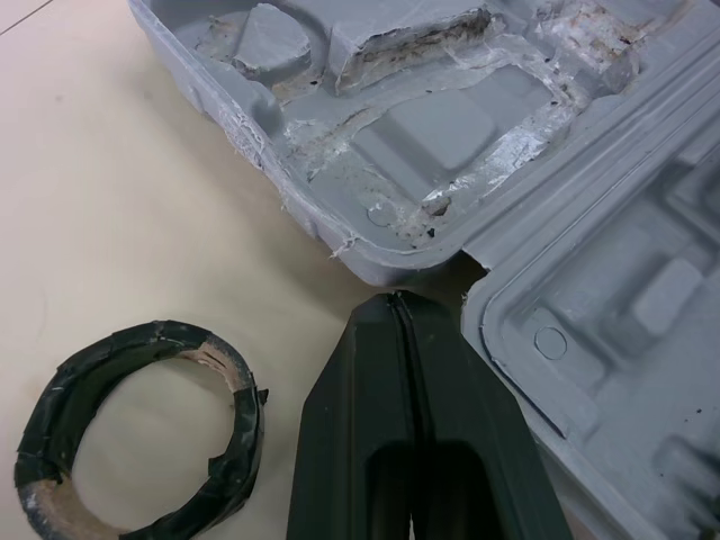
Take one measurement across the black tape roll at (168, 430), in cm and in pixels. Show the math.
True size ~ 4.4 cm
Edges: (25, 430), (262, 430)
Size in the image = 262 - 25 = 237 px
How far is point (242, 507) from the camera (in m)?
0.086
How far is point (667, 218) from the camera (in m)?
0.125
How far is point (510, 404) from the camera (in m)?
0.062
